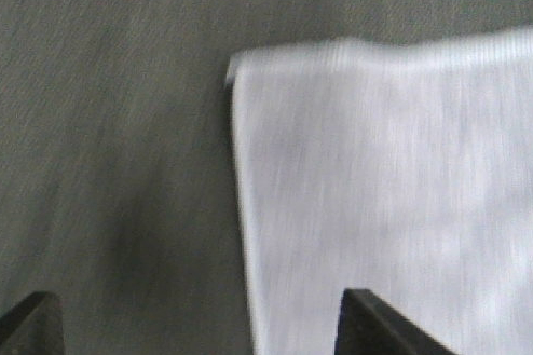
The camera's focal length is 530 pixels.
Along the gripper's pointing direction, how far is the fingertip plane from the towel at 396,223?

8.6 cm

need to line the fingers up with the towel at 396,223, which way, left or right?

right

